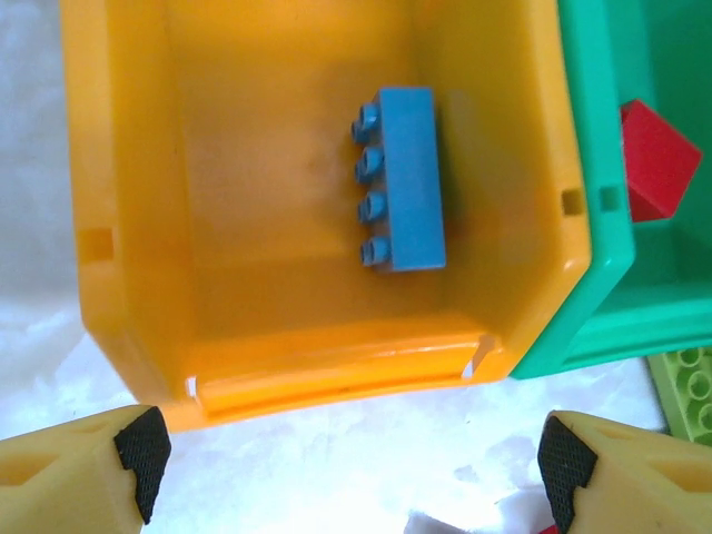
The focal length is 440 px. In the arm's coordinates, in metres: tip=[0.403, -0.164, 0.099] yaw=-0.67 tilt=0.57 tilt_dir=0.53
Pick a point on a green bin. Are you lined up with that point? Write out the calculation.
Green bin: pixel (606, 239)
Going straight down, the gripper lands at: (318, 389)
Offset right in the image ≈ 0.068 m
Offset up in the image ≈ 0.045 m
Image right, in the arm's axes = (cos(yaw), sin(yaw)) = (cos(-0.67), sin(-0.67)) = (0.784, -0.621)
Image up, in the arm's axes = (-sin(yaw), cos(yaw)) = (0.621, 0.784)
Move = offset right × image right + offset up × image up = 0.068 × (0.784, -0.621) + 0.045 × (0.621, 0.784) = (0.081, -0.007) m
New position = tip + move = (0.403, -0.164) + (0.081, -0.007) = (0.484, -0.171) m
Length of the move = √(0.081² + (-0.007)²) = 0.081 m
Lined up (within 0.02 m)? 0.081 ≥ 0.02, so no
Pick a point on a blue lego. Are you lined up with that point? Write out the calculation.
Blue lego: pixel (403, 178)
Going straight down, the gripper lands at: (318, 389)
Offset right in the image ≈ 0.029 m
Offset up in the image ≈ 0.071 m
Image right, in the arm's axes = (cos(yaw), sin(yaw)) = (cos(-0.67), sin(-0.67)) = (0.784, -0.621)
Image up, in the arm's axes = (-sin(yaw), cos(yaw)) = (0.621, 0.784)
Move = offset right × image right + offset up × image up = 0.029 × (0.784, -0.621) + 0.071 × (0.621, 0.784) = (0.067, 0.038) m
New position = tip + move = (0.403, -0.164) + (0.067, 0.038) = (0.470, -0.126) m
Length of the move = √(0.067² + 0.038²) = 0.077 m
Lined up (within 0.02 m)? 0.077 ≥ 0.02, so no
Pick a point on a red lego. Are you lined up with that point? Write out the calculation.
Red lego: pixel (656, 161)
Going straight down, the gripper lands at: (318, 389)
Offset right in the image ≈ 0.131 m
Offset up in the image ≈ 0.084 m
Image right, in the arm's axes = (cos(yaw), sin(yaw)) = (cos(-0.67), sin(-0.67)) = (0.784, -0.621)
Image up, in the arm's axes = (-sin(yaw), cos(yaw)) = (0.621, 0.784)
Move = offset right × image right + offset up × image up = 0.131 × (0.784, -0.621) + 0.084 × (0.621, 0.784) = (0.155, -0.015) m
New position = tip + move = (0.403, -0.164) + (0.155, -0.015) = (0.558, -0.179) m
Length of the move = √(0.155² + (-0.015)²) = 0.156 m
Lined up (within 0.02 m)? 0.156 ≥ 0.02, so no
